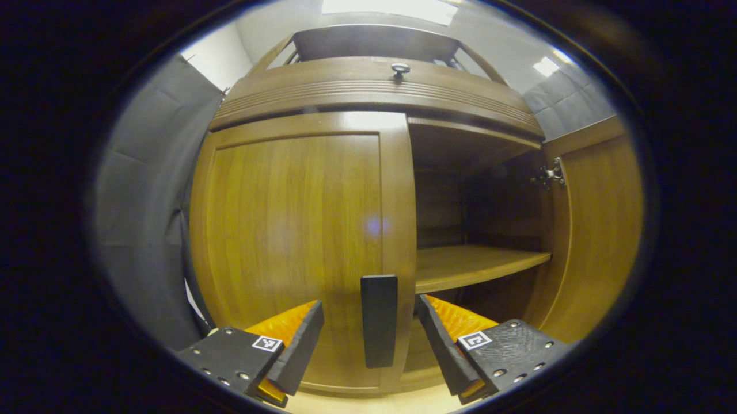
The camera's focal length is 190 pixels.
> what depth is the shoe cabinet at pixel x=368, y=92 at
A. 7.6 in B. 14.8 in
A. 7.6 in
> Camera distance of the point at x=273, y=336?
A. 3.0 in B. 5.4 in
A. 3.0 in
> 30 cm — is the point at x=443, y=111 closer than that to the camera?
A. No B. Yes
B. Yes
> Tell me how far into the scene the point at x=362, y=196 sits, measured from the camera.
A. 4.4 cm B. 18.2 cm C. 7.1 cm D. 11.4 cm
B. 18.2 cm
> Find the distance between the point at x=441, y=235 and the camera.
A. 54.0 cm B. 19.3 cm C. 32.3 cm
A. 54.0 cm
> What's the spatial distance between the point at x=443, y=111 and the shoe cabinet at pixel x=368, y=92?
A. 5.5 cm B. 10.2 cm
B. 10.2 cm
